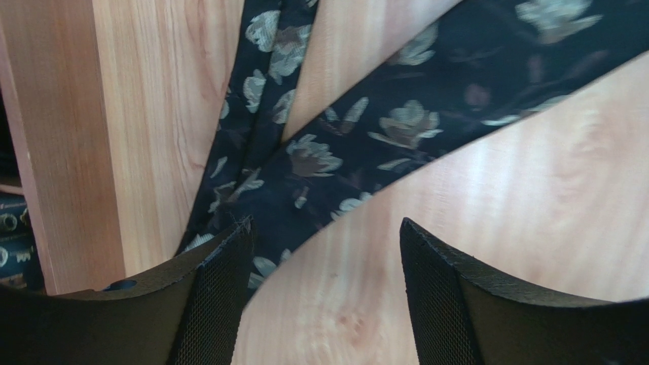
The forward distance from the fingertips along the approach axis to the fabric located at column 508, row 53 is 6 cm.
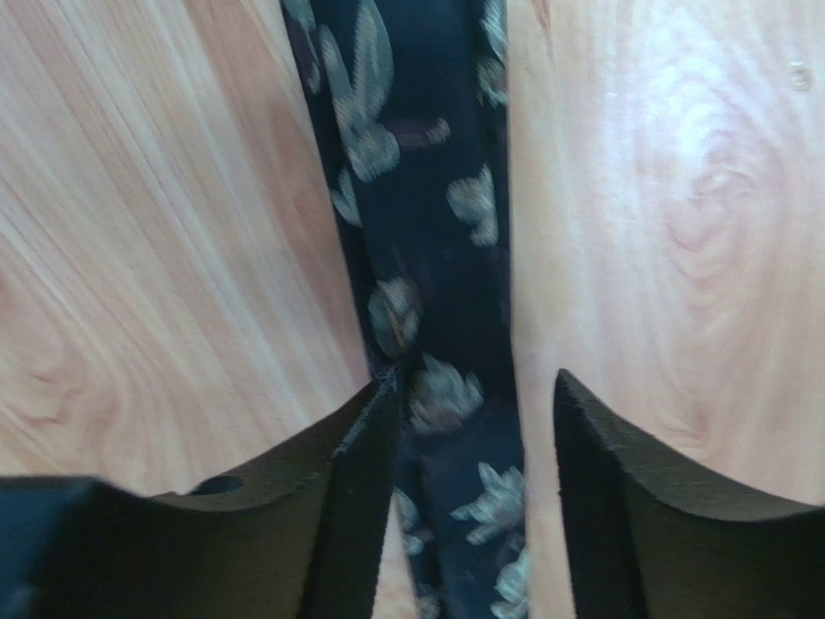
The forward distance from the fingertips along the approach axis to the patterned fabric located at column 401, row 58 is 3 cm.
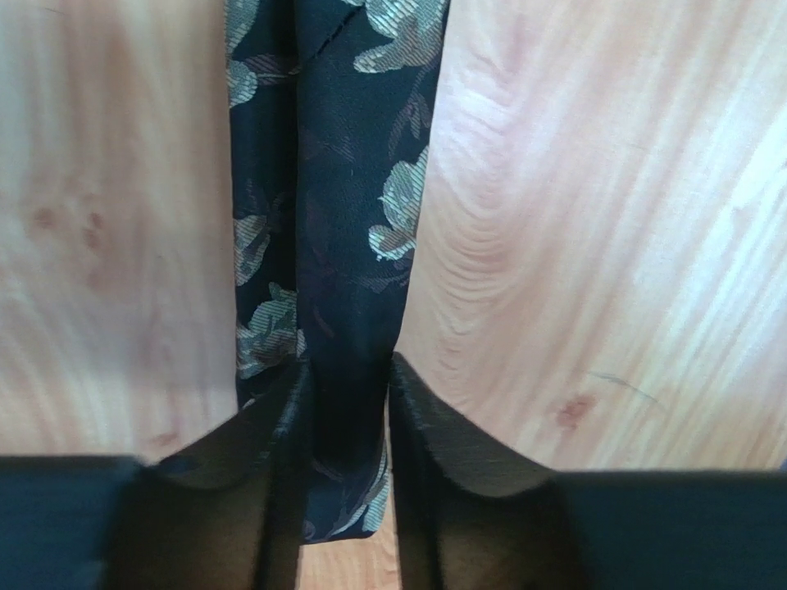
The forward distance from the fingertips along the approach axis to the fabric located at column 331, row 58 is 2 cm.
